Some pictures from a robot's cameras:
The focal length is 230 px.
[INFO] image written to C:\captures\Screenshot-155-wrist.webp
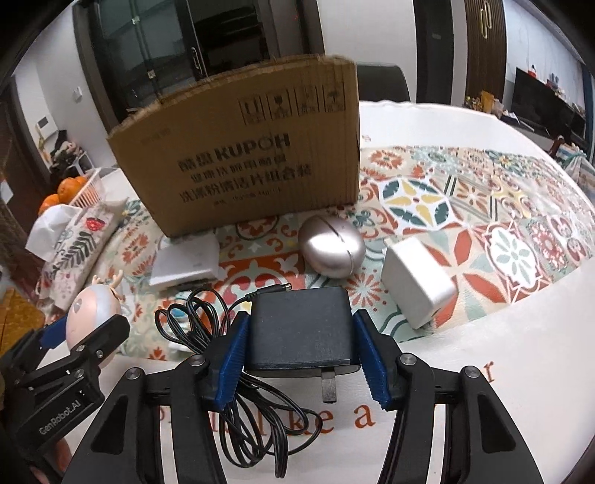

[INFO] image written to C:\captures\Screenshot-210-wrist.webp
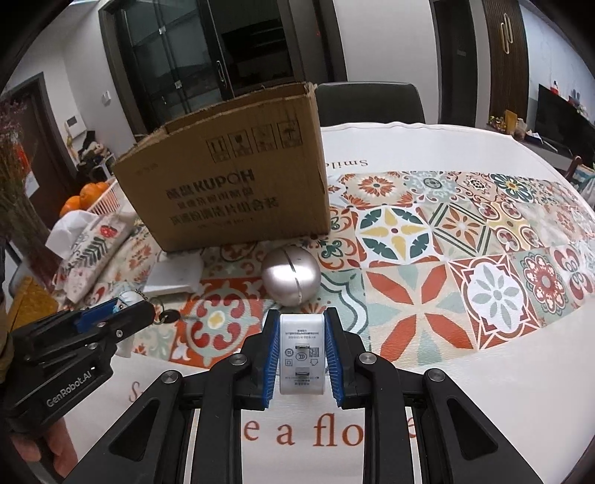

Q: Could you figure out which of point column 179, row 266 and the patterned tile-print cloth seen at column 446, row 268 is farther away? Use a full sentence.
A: For point column 179, row 266 versus the patterned tile-print cloth seen at column 446, row 268, the deeper object is point column 179, row 266.
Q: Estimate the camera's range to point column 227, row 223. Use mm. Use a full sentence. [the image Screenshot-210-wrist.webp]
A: The camera is separated from point column 227, row 223 by 240 mm.
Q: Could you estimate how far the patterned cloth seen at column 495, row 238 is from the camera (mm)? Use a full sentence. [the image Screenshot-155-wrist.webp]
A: The patterned cloth seen at column 495, row 238 sits 183 mm from the camera.
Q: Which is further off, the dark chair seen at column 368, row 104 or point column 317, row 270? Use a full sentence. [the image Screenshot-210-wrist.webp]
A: Of the pair the dark chair seen at column 368, row 104 and point column 317, row 270, the one farther out is the dark chair seen at column 368, row 104.
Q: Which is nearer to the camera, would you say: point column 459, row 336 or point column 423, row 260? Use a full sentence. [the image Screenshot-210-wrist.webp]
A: Of point column 459, row 336 and point column 423, row 260, the shallower in depth is point column 459, row 336.
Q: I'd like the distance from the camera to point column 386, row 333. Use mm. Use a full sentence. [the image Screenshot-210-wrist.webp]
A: Looking through the camera, point column 386, row 333 is about 165 mm away.
